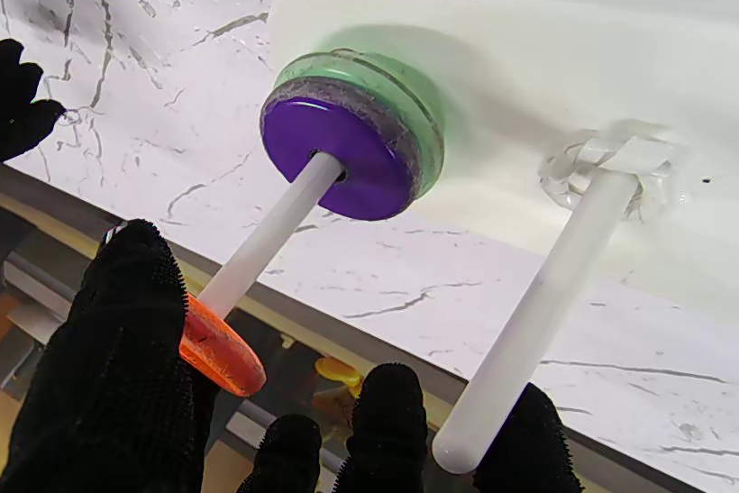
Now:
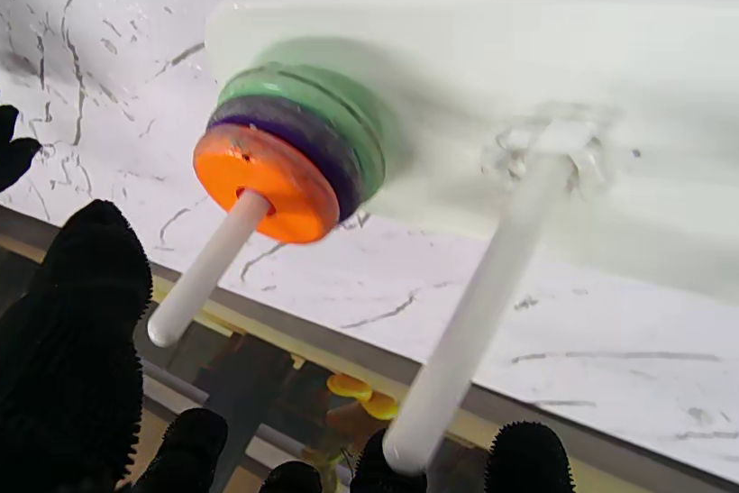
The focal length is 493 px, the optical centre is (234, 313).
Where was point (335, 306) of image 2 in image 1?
[342, 296]
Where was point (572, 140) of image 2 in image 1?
[646, 160]
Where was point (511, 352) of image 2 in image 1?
hidden
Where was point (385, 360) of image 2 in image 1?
[381, 350]
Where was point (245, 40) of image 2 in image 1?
[316, 21]
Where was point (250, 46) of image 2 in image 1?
[319, 28]
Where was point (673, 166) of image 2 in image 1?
out of view
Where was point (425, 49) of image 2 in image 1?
[511, 52]
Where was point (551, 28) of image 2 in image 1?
[650, 47]
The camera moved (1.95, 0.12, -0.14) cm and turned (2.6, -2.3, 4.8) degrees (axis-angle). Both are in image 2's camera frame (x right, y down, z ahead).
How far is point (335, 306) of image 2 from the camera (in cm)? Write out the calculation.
Match in image 1: (342, 296)
Lens distortion: small
Without the rotation = (342, 296) rotated by (-2.6, 2.3, -4.8) degrees = (362, 308)
Parallax in x = 362 - 335 = 27 px
Pixels from centre = 362 - 234 = 128 px
Depth = (focal length * move right - pixels from centre * move ahead) / parallax = (493 * 1.95 - 128 * (-0.14)) / 27 = (961.35 - (-17.92)) / 27 = 979.27 / 27 = 36.3 cm
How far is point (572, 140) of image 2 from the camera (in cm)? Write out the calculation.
Match in image 1: (646, 160)
Lens distortion: small
Without the rotation = (646, 160) rotated by (-2.6, 2.3, -4.8) degrees = (660, 144)
Parallax in x = 660 - 572 = 88 px
Pixels from centre = 660 - 234 = 426 px
Depth = (focal length * move right - pixels from centre * move ahead) / parallax = (493 * 1.95 - 426 * (-0.14)) / 88 = (961.35 - (-59.64)) / 88 = 1020.99 / 88 = 11.6 cm
